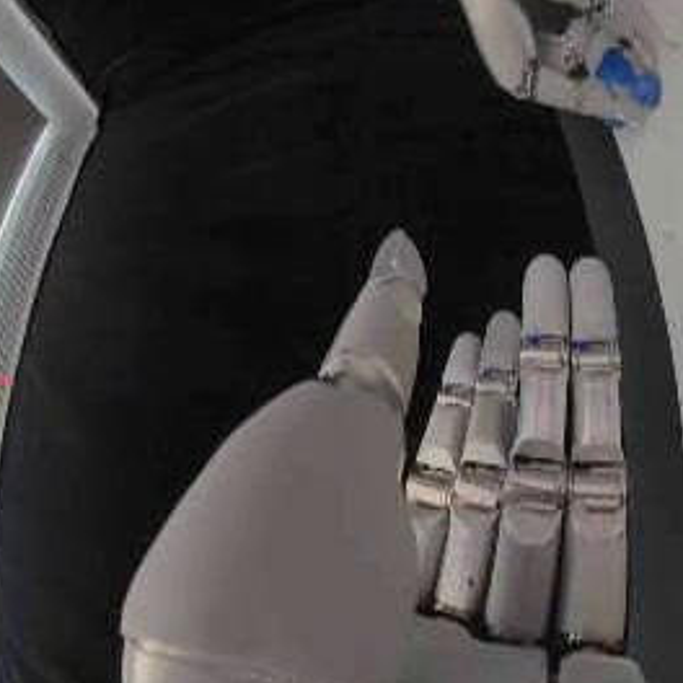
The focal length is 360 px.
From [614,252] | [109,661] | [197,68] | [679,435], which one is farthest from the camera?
[197,68]

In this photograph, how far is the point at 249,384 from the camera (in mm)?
660

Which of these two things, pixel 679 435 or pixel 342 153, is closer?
pixel 679 435

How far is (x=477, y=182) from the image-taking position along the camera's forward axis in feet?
2.27

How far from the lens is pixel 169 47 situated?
1.24 m

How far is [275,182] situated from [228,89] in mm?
466

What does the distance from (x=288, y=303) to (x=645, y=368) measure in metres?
0.59

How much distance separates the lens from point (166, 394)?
692 mm

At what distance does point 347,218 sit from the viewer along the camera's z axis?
0.74 m

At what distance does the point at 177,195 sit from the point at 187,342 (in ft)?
1.32

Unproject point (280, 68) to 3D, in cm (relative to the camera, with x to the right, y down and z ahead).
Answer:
(-19.4, -69.3, 101.4)

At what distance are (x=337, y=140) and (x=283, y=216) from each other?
0.21 metres

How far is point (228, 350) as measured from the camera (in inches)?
27.39

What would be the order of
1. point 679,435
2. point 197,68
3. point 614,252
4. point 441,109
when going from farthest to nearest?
point 197,68 > point 441,109 > point 614,252 > point 679,435

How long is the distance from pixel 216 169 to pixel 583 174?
87.2 centimetres

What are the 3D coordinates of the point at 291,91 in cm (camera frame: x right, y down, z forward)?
(-14.8, -58.3, 95.3)

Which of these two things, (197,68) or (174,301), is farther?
(197,68)

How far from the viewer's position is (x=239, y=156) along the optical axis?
905 millimetres

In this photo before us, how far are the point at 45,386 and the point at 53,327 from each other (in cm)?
15.7

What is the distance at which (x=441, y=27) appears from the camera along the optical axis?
0.91 m

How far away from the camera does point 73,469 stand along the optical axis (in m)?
0.68

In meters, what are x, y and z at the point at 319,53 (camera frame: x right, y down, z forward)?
(-0.074, -0.721, 0.993)

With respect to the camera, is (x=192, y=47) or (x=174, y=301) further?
(x=192, y=47)
